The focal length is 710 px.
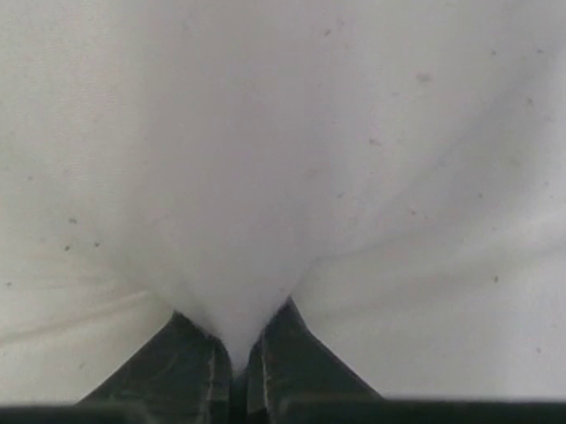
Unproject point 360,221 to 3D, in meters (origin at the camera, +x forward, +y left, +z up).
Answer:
(0.140, -0.015, -0.002)

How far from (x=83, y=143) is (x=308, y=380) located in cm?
7.1

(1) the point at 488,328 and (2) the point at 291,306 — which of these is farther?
(1) the point at 488,328

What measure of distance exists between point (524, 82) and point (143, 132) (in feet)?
0.25

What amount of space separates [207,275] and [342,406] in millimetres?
97

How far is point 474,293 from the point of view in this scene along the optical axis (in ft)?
0.47

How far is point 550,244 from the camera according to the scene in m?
0.15

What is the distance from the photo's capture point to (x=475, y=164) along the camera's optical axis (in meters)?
0.14

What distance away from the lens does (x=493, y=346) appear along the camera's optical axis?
0.14 m

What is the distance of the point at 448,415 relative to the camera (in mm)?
34

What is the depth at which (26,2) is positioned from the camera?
13.1cm

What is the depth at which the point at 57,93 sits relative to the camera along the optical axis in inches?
5.21

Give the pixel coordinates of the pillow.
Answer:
(226, 49)

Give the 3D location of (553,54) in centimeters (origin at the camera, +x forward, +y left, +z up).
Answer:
(14.2, -5.4, 3.2)

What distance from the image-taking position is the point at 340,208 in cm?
13.9

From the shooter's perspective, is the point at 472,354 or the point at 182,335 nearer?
the point at 182,335

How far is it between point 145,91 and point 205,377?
65 millimetres
